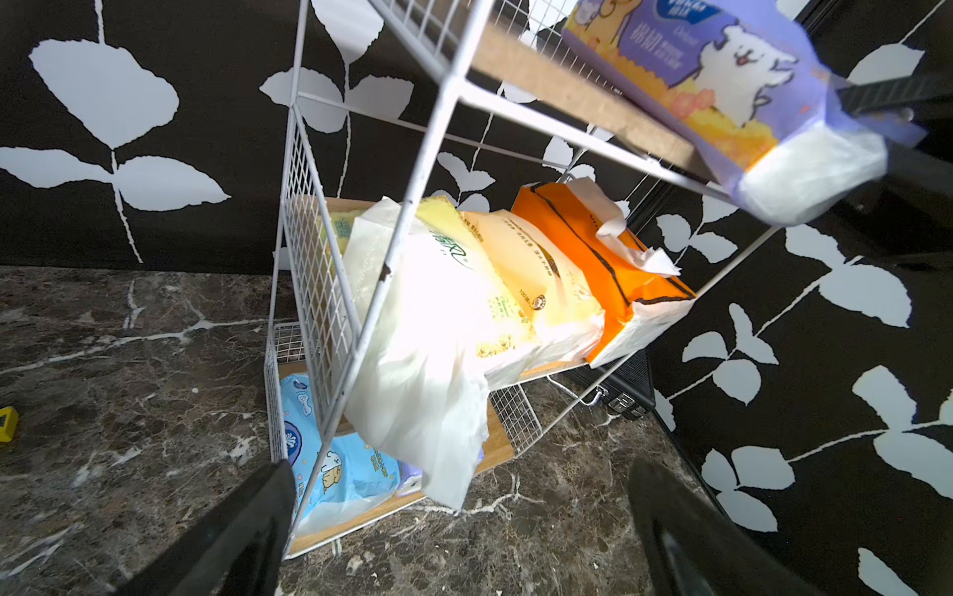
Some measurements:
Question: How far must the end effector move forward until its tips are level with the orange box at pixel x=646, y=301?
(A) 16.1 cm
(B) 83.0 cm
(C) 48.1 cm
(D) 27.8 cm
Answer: A

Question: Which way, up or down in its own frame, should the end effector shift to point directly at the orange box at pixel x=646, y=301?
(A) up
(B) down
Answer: B

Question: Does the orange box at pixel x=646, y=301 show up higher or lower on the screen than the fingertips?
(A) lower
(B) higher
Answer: B

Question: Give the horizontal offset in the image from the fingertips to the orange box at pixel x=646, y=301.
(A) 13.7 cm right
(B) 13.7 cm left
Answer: A

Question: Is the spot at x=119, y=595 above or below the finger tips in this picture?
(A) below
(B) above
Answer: A

